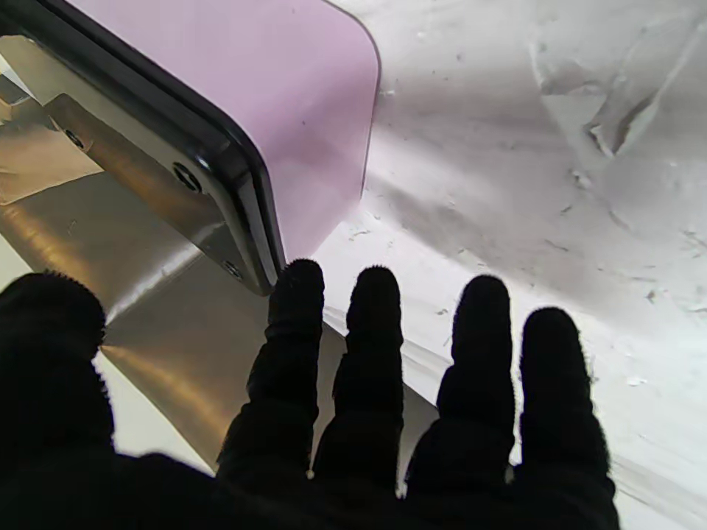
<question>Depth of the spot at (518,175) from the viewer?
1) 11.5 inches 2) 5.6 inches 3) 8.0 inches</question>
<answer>2</answer>
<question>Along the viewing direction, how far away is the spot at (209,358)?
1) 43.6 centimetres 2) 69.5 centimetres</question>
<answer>1</answer>
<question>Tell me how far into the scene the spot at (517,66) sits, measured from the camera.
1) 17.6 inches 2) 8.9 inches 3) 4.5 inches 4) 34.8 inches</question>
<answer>3</answer>
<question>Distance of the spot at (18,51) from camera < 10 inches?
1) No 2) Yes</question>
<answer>2</answer>
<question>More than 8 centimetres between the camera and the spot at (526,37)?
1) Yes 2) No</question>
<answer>1</answer>
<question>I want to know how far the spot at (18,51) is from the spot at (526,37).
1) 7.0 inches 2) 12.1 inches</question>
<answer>1</answer>
